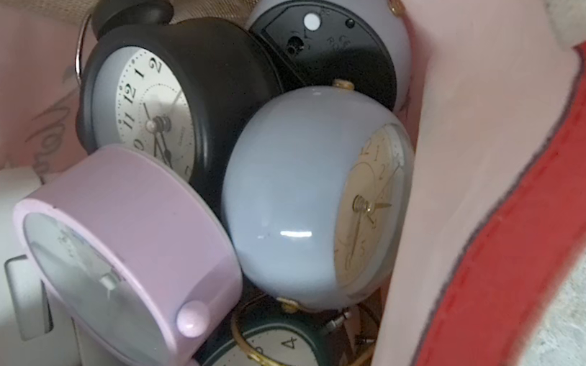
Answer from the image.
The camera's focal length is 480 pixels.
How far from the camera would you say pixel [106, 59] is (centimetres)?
about 21.4 centimetres

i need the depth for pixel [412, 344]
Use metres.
about 0.096 metres

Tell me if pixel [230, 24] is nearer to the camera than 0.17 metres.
no

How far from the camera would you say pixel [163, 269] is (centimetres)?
about 17.3 centimetres

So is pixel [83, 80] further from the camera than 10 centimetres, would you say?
yes

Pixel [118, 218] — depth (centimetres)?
about 17.2 centimetres

